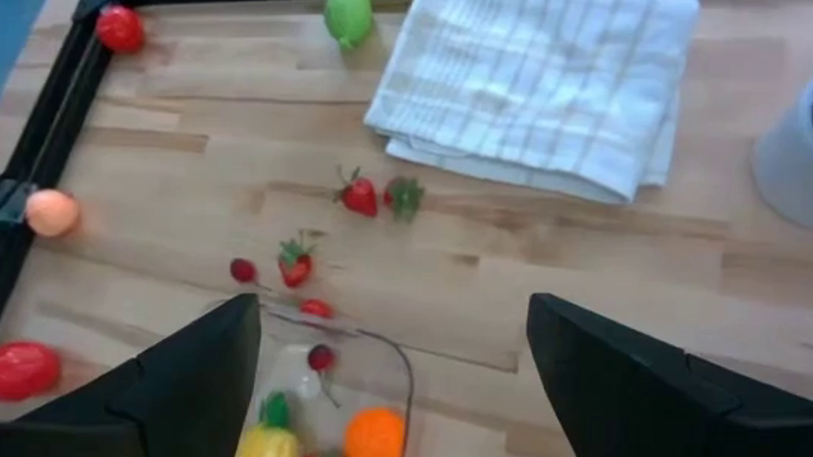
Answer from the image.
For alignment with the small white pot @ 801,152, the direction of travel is right.
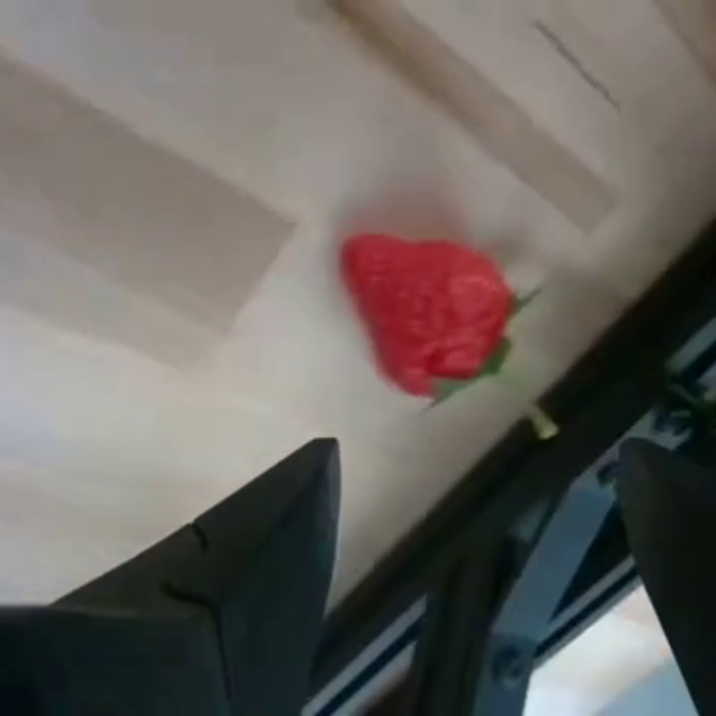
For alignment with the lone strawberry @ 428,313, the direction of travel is left.
